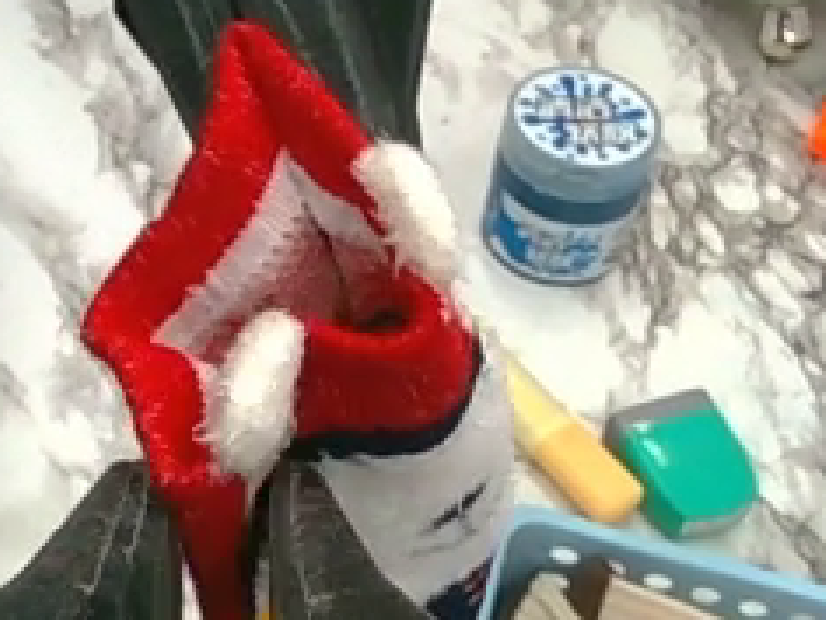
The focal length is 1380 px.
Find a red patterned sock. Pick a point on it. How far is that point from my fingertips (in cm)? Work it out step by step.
Where the fingertips would meet: pixel (219, 495), depth ≈ 14.9 cm
Red patterned sock: pixel (281, 313), depth ≈ 14.3 cm
Forward = object depth - fingertip depth = 14.3 - 14.9 = -0.6 cm
Right of the fingertips ≈ 0.7 cm
Down from the fingertips ≈ -2.0 cm
Straight-line distance = √(forward² + right² + down²) = √((-0.6)² + 0.7² + (-2.0)²) = 2.2 cm
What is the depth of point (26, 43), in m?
0.692
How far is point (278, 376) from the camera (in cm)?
13.5
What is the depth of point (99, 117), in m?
0.659
